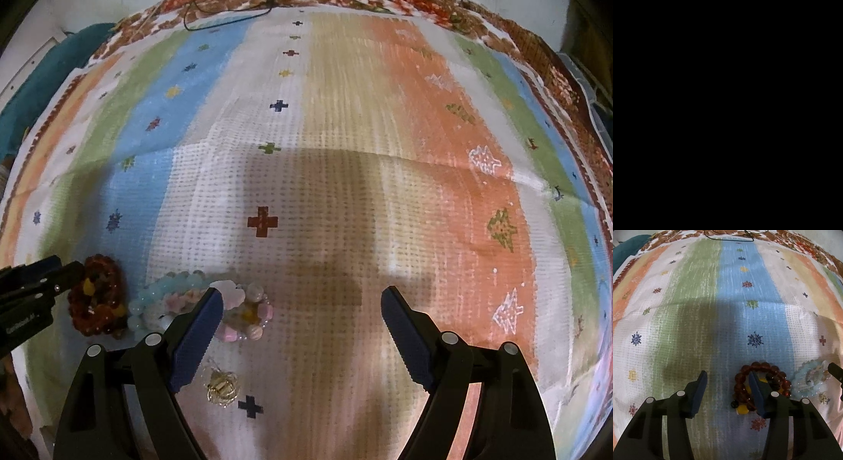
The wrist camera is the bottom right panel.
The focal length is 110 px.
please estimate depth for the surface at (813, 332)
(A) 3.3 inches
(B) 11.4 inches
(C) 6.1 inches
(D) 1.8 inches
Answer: C
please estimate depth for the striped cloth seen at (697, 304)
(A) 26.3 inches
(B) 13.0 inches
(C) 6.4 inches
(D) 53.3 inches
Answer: C
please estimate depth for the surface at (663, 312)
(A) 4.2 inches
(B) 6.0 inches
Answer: B
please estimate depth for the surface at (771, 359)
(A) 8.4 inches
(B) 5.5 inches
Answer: B
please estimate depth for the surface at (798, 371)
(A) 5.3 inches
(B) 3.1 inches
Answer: A
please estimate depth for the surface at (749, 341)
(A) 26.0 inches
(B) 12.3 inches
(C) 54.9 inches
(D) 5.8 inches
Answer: D
